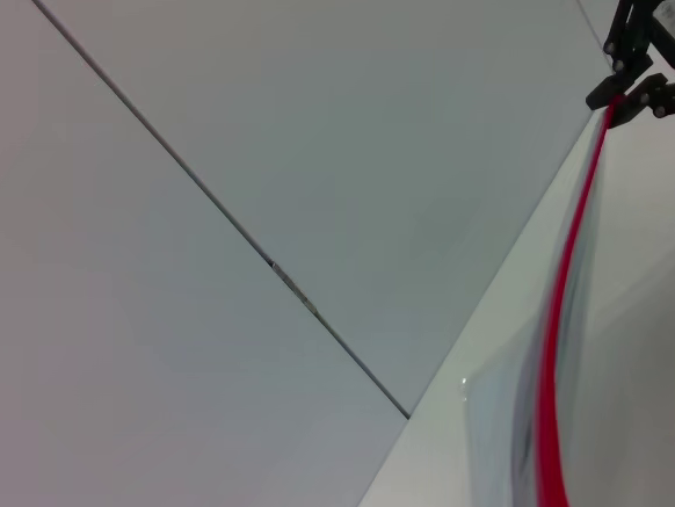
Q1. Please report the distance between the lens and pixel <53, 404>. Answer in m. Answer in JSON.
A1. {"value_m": 0.355}

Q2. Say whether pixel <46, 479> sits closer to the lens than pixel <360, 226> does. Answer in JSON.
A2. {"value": true}

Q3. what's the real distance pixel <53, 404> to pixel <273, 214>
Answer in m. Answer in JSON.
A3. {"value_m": 0.163}

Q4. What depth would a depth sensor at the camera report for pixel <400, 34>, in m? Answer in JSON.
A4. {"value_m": 0.492}

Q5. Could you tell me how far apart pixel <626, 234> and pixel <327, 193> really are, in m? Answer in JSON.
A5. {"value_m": 0.218}

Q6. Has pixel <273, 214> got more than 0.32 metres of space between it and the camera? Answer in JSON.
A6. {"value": true}

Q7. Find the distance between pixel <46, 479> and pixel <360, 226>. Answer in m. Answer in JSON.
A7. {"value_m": 0.240}

